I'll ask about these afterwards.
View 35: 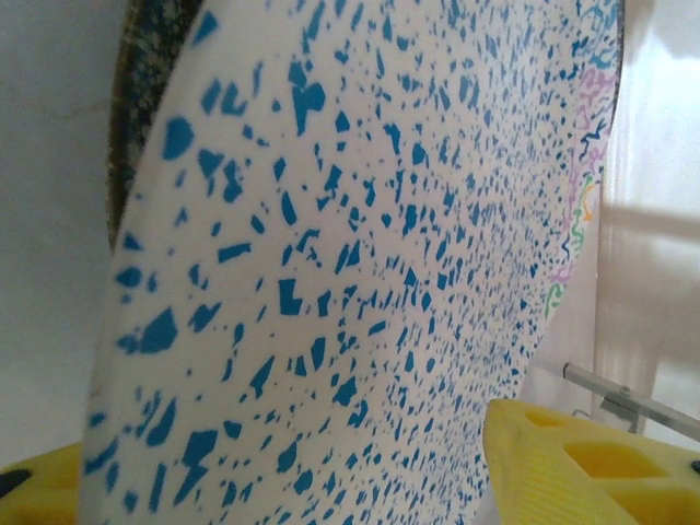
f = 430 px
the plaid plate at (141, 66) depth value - 8 cm.
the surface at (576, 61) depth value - 20 cm.
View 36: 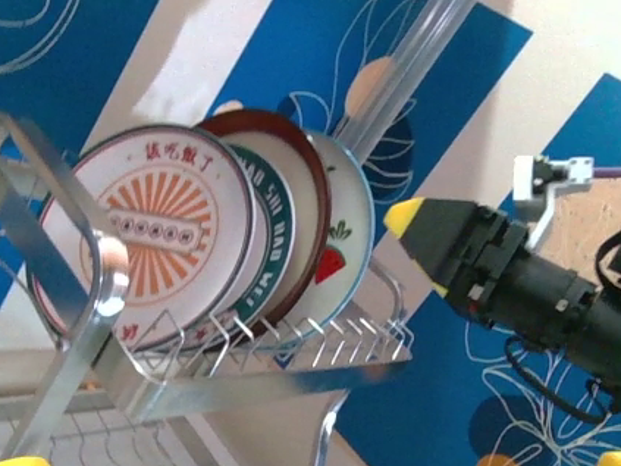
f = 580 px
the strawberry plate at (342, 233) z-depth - 49 cm.
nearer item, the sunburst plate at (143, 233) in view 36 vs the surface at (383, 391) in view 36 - The sunburst plate at (143, 233) in view 36.
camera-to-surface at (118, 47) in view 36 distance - 56 cm.
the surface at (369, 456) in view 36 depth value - 83 cm.
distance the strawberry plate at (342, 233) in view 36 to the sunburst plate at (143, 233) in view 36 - 16 cm.
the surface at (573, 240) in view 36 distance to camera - 72 cm.
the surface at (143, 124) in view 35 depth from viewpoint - 8 cm.
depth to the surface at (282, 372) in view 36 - 41 cm.
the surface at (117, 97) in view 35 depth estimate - 8 cm.
